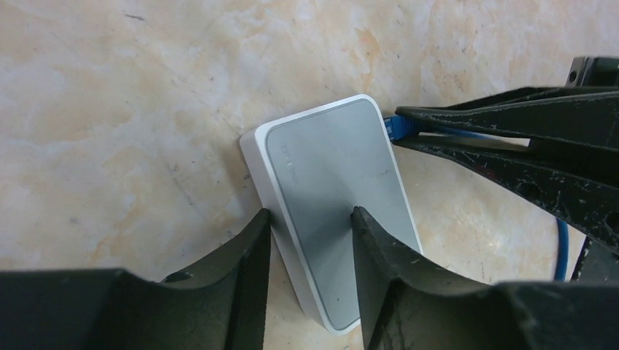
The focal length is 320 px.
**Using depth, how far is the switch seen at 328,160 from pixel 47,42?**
12.3 cm

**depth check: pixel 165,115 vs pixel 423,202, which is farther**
pixel 423,202

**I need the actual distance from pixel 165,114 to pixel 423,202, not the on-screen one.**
15.9 cm

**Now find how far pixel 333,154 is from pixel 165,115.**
7.8 cm

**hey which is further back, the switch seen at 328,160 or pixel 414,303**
the switch seen at 328,160

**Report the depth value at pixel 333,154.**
15.1 cm

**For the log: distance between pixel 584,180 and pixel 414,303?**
10.4 cm

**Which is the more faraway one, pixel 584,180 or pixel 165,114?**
pixel 165,114

